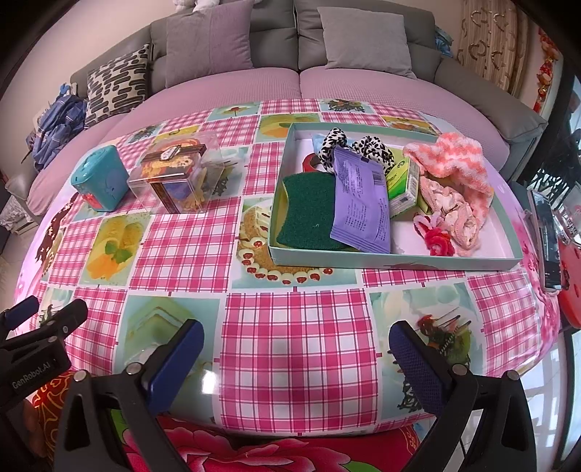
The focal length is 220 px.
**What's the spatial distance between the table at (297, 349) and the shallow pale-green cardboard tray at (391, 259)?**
108 millimeters

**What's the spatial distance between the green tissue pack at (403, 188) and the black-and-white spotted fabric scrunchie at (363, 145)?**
83 millimeters

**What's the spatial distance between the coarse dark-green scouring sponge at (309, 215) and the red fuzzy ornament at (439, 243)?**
131 millimeters

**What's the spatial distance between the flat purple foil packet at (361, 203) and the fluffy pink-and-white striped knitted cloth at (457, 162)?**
130 millimeters

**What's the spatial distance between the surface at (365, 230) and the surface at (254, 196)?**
146 millimeters

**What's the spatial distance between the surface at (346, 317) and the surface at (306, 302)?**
36 millimeters

